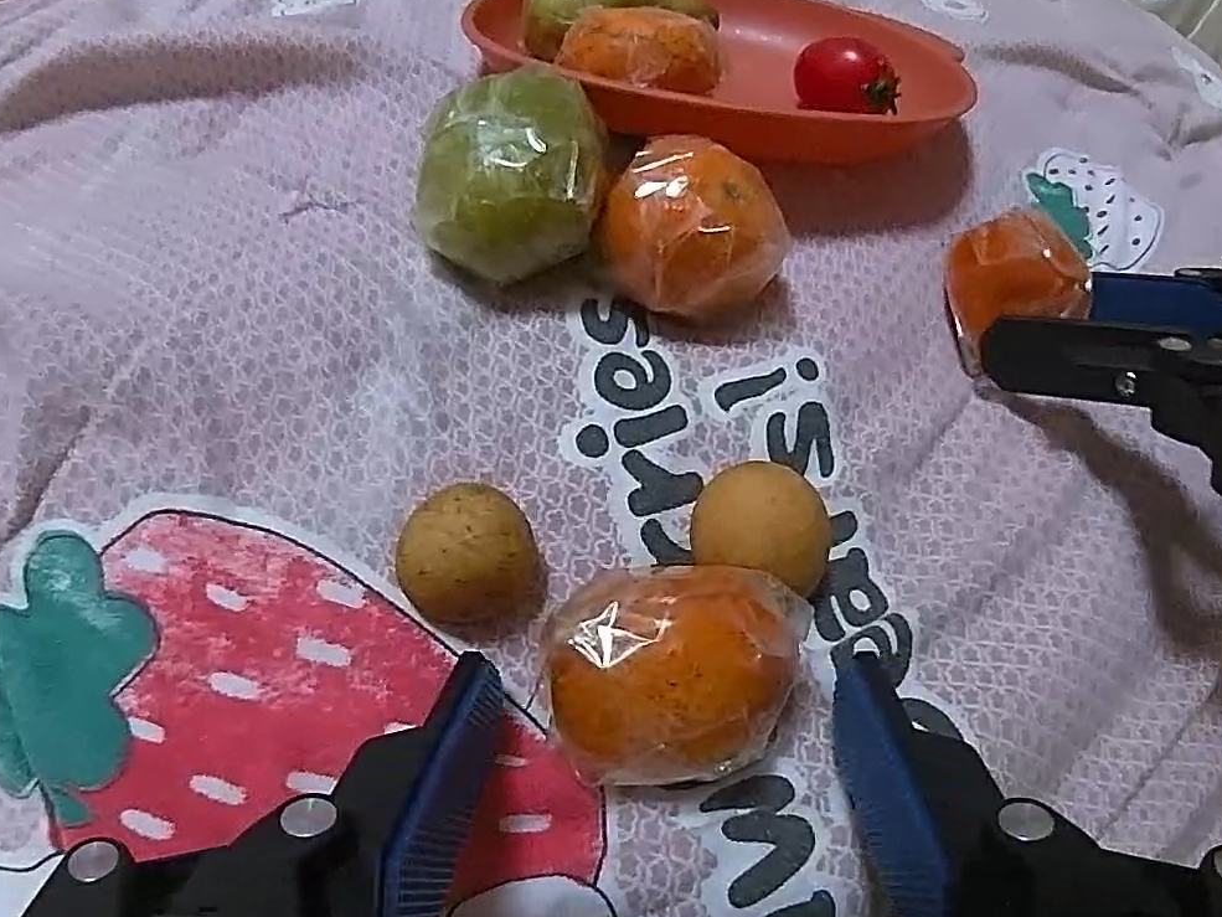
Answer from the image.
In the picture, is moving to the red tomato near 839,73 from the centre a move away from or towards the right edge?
towards

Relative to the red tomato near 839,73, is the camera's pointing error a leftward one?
yes

